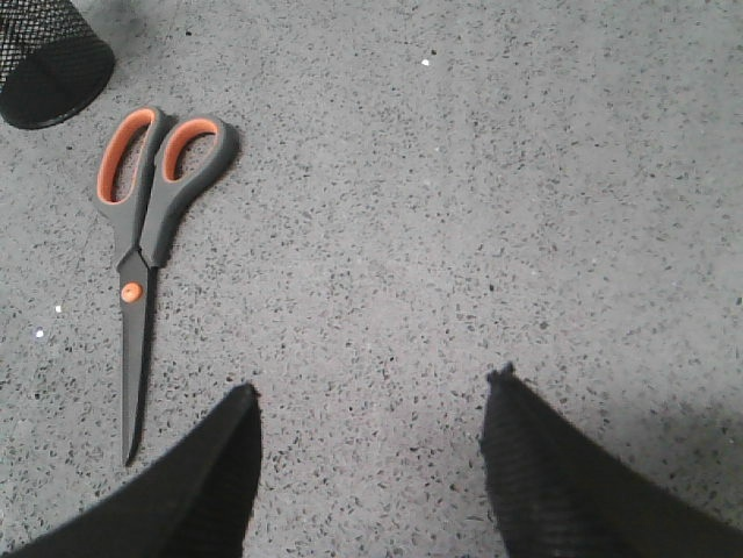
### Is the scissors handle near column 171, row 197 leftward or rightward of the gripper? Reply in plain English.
The lateral correction needed for the scissors handle near column 171, row 197 is to the left.

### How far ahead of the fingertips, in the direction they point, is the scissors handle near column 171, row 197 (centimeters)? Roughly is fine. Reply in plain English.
Depth-wise, along the approach, the scissors handle near column 171, row 197 lies in front of the fingers by 20 cm.

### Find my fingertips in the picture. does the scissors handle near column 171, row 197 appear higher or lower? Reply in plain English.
In the picture, the scissors handle near column 171, row 197 appears higher than the fingertips.

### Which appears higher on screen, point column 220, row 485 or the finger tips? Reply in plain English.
In the camera image, the finger tips appear higher than point column 220, row 485.

